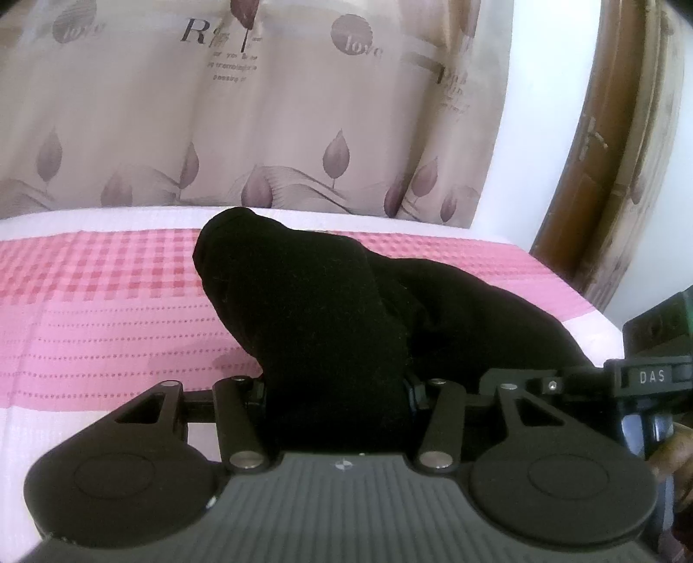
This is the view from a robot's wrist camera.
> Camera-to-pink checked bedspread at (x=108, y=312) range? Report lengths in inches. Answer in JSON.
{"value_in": 9.9}
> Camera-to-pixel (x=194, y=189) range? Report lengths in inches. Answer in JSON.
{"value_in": 18.1}
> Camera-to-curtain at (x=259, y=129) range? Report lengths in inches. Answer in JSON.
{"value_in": 18.2}
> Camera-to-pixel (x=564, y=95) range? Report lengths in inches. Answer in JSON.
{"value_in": 26.4}
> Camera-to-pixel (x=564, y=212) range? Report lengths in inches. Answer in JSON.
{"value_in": 38.5}
